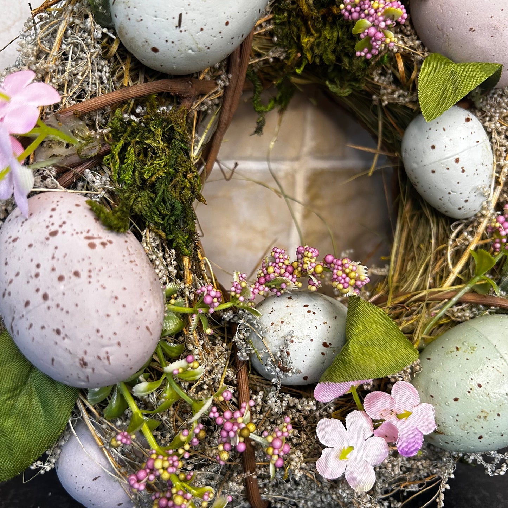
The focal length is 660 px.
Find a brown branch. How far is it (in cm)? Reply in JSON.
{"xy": [140, 91], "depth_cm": 21.4}
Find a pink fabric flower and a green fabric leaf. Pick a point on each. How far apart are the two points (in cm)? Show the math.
Pink fabric flower: at (350, 450), depth: about 21.7 cm
Green fabric leaf: at (369, 345), depth: about 21.7 cm
Difference across the image: about 3.5 cm
Depth difference = 21.7 - 21.7 = 0.0 cm
Distance = sqrt(difference across the image^2 + depth difference^2) = sqrt(3.5^2 + 0.0^2) = 3.5 cm
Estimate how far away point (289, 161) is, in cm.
29.4
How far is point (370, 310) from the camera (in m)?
0.22
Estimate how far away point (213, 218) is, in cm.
28.8
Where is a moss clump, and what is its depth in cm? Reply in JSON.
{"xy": [154, 176], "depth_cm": 21.2}
